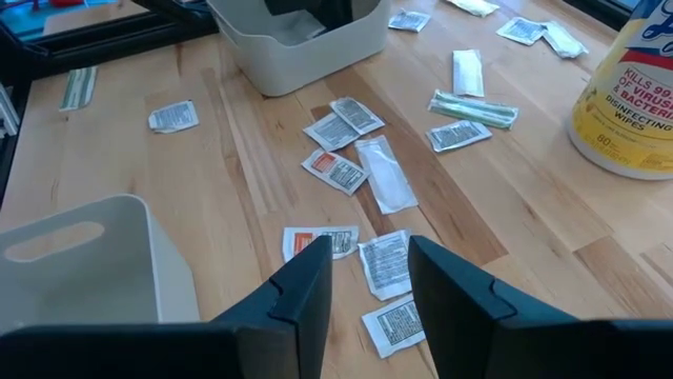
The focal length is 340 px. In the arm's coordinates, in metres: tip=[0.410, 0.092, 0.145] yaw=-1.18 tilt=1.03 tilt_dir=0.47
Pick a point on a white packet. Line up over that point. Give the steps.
White packet: pixel (384, 262)
Where the gripper would land: (387, 355)
Gap right in the picture ≈ 0.002 m
Gap up in the picture ≈ 0.068 m
Picture right, in the arm's axes = (cos(yaw), sin(yaw)) = (cos(-1.18), sin(-1.18)) = (0.381, -0.925)
Picture up, in the arm's axes = (-sin(yaw), cos(yaw)) = (0.925, 0.381)
Move = gap right × picture right + gap up × picture up = 0.002 × (0.381, -0.925) + 0.068 × (0.925, 0.381) = (0.064, 0.024) m
Target = tip + move = (0.410, 0.092) + (0.064, 0.024) = (0.474, 0.116) m
Length of the move = √(0.064² + 0.024²) = 0.068 m
Lined up before the move (within 0.02 m)? 0.068 ≥ 0.02, so no
